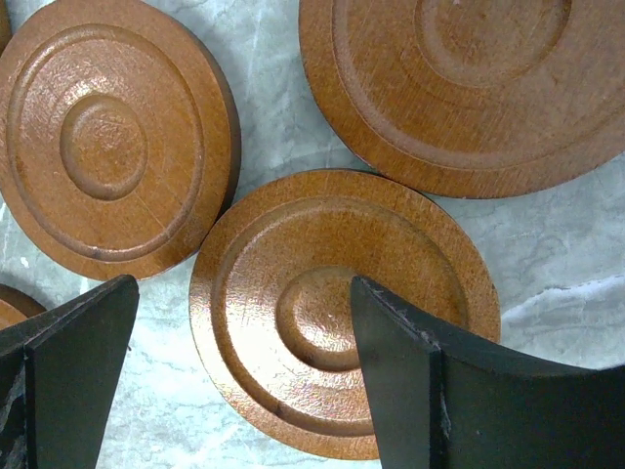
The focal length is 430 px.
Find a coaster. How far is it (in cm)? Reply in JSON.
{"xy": [333, 225], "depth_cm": 14.5}
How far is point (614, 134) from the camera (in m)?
0.12
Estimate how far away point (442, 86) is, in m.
0.13
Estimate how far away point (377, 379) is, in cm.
11.5
